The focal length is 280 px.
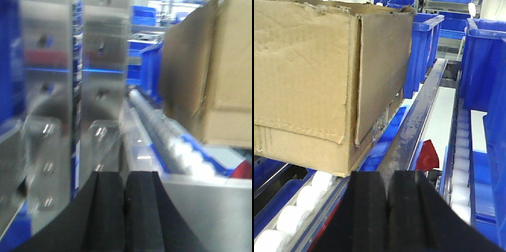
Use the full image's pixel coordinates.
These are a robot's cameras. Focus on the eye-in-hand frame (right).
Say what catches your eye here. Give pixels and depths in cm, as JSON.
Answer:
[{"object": "box", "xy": [291, 74], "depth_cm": 30.1}]

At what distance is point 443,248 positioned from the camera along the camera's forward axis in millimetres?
68

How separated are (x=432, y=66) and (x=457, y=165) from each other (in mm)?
521

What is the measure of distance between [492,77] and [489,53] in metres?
0.053

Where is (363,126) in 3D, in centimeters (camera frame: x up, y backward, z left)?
(0.0, -35.2, 2.1)

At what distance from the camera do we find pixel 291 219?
294mm

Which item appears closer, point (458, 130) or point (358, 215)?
point (358, 215)

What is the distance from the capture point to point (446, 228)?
0.250 feet

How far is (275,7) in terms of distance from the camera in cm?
27.4

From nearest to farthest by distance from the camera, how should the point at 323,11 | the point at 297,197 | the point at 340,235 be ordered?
the point at 340,235, the point at 323,11, the point at 297,197

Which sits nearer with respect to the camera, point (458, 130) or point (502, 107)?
point (502, 107)

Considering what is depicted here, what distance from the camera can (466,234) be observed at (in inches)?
2.93

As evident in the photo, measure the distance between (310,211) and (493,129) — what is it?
34.1cm

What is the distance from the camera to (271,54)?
0.297 meters

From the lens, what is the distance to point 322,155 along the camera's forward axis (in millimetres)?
344

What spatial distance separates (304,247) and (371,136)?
0.177 metres

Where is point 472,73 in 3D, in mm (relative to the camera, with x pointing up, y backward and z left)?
(116, -601, -204)

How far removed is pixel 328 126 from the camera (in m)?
0.320
